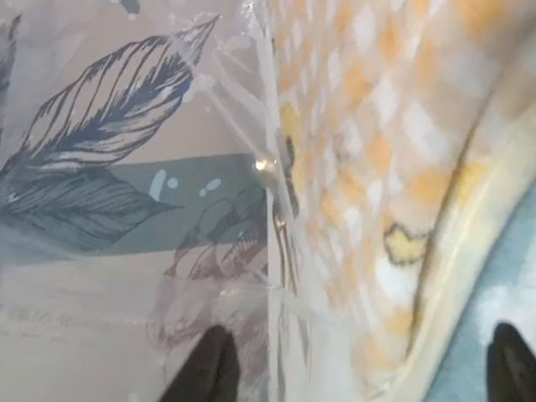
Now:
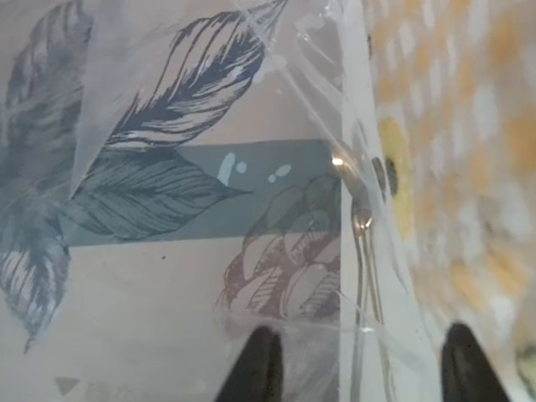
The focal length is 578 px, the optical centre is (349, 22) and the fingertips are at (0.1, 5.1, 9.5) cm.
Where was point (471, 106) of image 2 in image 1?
[327, 70]
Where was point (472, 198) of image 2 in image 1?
[330, 138]
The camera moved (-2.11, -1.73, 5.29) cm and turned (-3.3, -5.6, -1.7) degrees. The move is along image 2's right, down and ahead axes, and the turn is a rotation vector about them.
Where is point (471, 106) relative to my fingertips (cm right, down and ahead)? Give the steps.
In image 1: (327, 70)
Lens distortion: small
With the camera's turn undone = (327, 70) rotated by (3.3, 5.6, 1.7) degrees = (383, 37)
Shift in x = 383 - 471 = -88 px
Pixels from centre = 383 - 349 = 34 px
Depth = (focal length * move right - pixels from centre * move ahead) / shift = (578 * (-2.11) - 34 * 5.29) / (-88) = (-1219.58 - 179.86) / (-88) = -1399.44 / (-88) = 15.9 cm
Right of the camera ~ 3.4 cm
Down from the camera ~ 2.1 cm
Offset = (right, down, depth) - fingertips = (3.4, 2.1, 15.9) - (0.1, 5.1, 9.5) = (3.3, -3.0, 6.4) cm
Is that point where the fingertips would close? no
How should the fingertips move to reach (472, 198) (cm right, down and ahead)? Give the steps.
In image 1: (330, 138)
Lens distortion: small
With the camera's turn undone = (330, 138) rotated by (3.3, 5.6, 1.7) degrees = (384, 104)
Shift in y = 104 - 198 = -94 px
Pixels from centre = 104 - 22 = 82 px
Depth = (focal length * move down - pixels from centre * move ahead) / shift = (578 * (-1.73) - 82 * 5.29) / (-94) = (-999.94 - 433.78) / (-94) = -1433.72 / (-94) = 15.3 cm
Right of the camera ~ 3.2 cm
Down from the camera ~ 4.3 cm
Offset = (right, down, depth) - fingertips = (3.2, 4.3, 15.3) - (0.1, 5.1, 9.5) = (3.1, -0.8, 5.8) cm
Is that point where the fingertips would close? no
